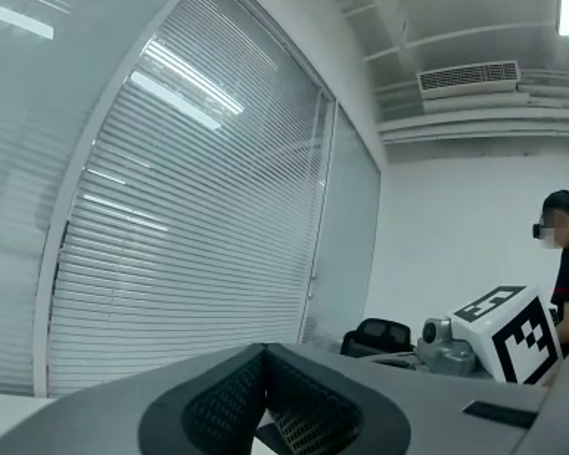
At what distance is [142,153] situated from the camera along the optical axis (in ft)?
1.660

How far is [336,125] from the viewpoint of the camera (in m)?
1.367

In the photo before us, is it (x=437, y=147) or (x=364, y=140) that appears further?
(x=437, y=147)

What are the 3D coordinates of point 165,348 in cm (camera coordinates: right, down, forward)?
(-34.7, 36.1, 55.1)

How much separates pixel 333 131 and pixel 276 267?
36.04 inches

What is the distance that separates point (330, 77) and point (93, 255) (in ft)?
5.114

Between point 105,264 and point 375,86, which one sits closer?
point 105,264

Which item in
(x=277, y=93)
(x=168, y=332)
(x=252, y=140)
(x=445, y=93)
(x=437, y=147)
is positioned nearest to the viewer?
(x=168, y=332)

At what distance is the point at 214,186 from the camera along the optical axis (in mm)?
690

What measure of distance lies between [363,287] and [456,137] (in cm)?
167.0

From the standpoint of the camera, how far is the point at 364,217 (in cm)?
177.1

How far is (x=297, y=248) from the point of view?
105.4 centimetres

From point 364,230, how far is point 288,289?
3.396 feet

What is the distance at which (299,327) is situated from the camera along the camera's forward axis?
108.7 cm

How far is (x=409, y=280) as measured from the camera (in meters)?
1.833

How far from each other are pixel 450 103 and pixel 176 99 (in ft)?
7.232

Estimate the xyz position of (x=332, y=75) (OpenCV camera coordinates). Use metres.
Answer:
(0.330, -0.998, 1.310)

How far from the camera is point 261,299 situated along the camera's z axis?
871 millimetres

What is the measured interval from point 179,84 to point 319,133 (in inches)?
32.46

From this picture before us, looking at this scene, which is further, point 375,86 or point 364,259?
point 375,86

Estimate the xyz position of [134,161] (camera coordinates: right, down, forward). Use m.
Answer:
(-0.383, -0.177, 0.491)

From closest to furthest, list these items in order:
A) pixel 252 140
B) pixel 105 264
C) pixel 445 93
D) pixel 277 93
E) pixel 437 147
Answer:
pixel 105 264 < pixel 252 140 < pixel 277 93 < pixel 445 93 < pixel 437 147

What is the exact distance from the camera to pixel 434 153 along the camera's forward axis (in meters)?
2.092
